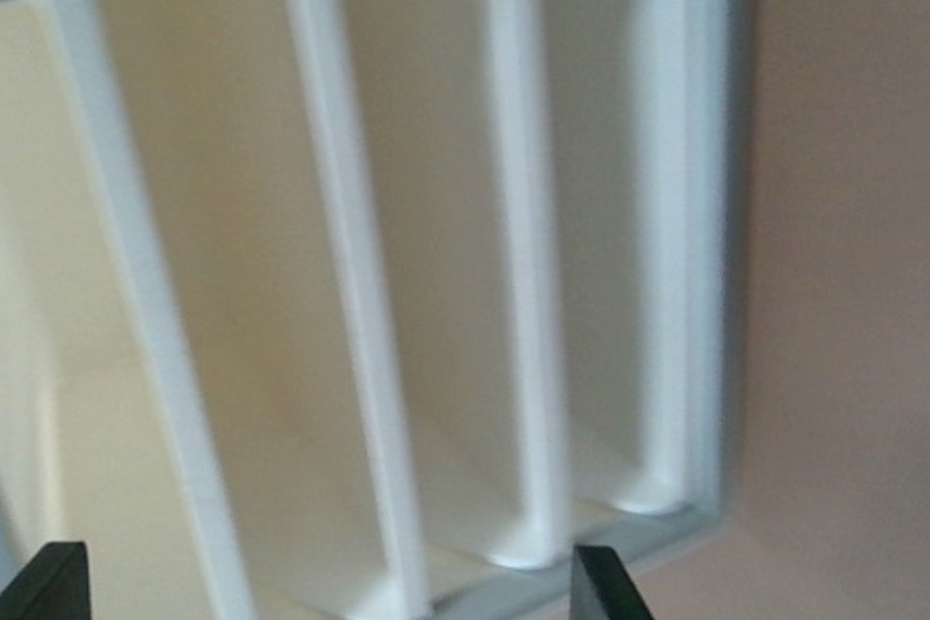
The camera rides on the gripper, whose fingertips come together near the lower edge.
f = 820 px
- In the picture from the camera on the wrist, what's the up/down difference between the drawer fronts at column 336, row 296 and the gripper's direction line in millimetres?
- 47 mm up.
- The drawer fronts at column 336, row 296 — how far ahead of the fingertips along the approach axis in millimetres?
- 114 mm.
